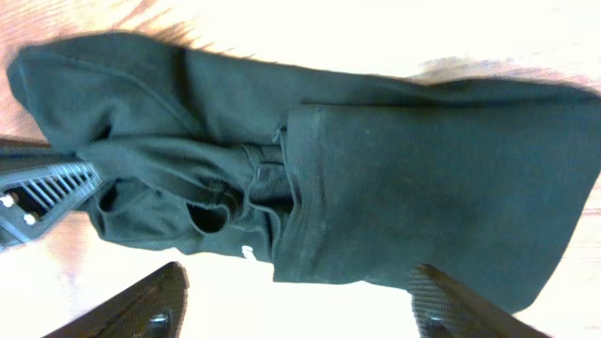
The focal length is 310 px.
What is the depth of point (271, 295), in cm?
30.9
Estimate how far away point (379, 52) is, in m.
0.20
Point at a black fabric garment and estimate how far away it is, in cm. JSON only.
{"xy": [366, 175], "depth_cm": 20.5}
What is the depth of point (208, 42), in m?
0.23
